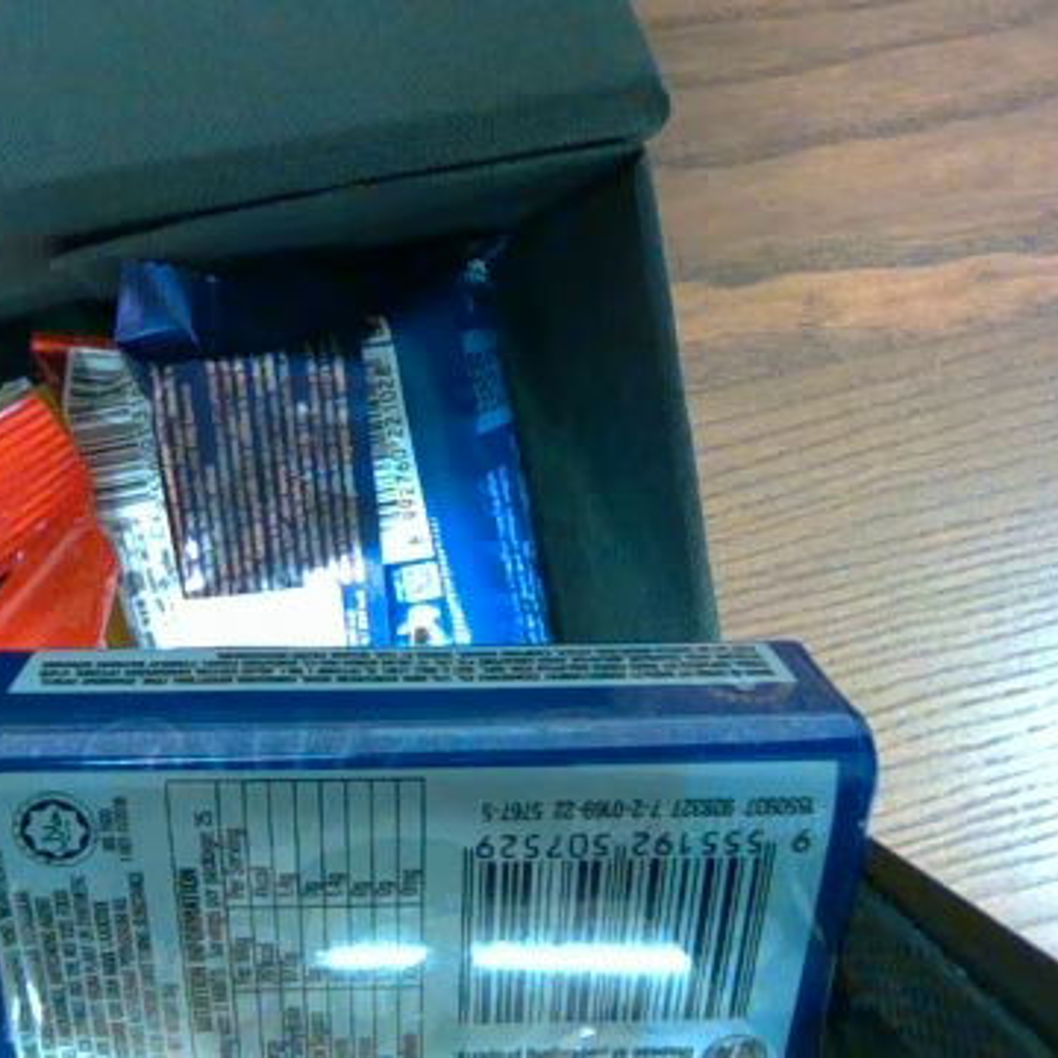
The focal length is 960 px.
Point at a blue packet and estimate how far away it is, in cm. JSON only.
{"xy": [330, 409], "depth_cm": 15.1}
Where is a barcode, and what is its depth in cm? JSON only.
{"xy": [609, 941], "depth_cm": 7.8}
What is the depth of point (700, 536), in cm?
12.9
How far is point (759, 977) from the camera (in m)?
0.080
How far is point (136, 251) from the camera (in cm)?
12.6
